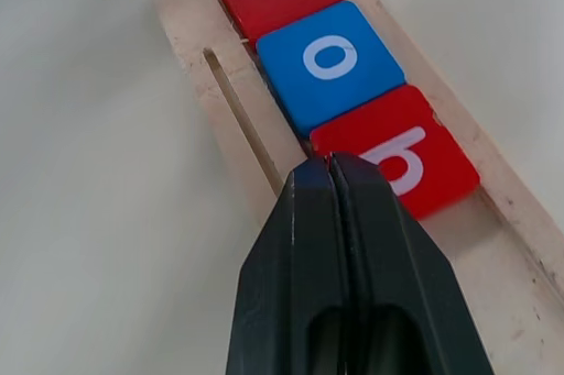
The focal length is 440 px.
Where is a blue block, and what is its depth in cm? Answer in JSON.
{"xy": [327, 64], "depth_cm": 11.7}
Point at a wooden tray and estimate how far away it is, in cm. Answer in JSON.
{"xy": [557, 335], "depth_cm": 9.4}
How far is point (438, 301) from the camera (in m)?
0.059
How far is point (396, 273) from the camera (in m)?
0.061
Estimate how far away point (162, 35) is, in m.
0.144
